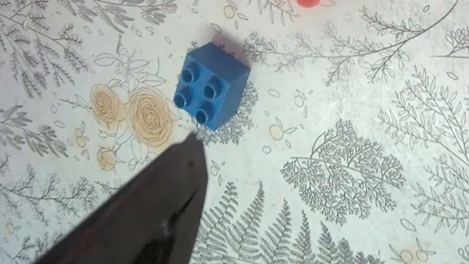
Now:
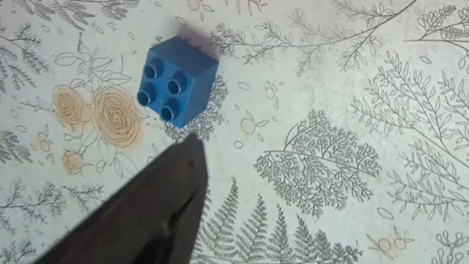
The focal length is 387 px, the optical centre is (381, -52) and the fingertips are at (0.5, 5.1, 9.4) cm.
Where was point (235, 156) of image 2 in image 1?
[263, 161]
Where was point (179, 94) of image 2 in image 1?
[214, 99]
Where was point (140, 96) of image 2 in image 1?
[176, 99]
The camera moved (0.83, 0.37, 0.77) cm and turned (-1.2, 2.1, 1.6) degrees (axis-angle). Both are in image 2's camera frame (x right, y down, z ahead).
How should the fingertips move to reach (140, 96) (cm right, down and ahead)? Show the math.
Same point in image 1: (176, 99)
Lens distortion: small
Corrected for the turn = (176, 99) rotated by (1.2, -2.1, -1.6) degrees = (164, 99)
Parallax in x = 164 - 140 = 24 px
Pixels from centre = 164 - 381 = -217 px
Depth = (focal length * move right - pixels from centre * move ahead) / parallax = (387 * 0.83 - (-217) * 0.77) / 24 = (321.21 - (-167.09)) / 24 = 488.3 / 24 = 20.3 cm
Right of the camera: about -12.7 cm
Down from the camera: about 7.3 cm
Offset = (right, down, depth) - fingertips = (-12.7, 7.3, 20.3) - (0.5, 5.1, 9.4) = (-13.2, 2.2, 10.9) cm
Would the fingertips close on that exact spot? no
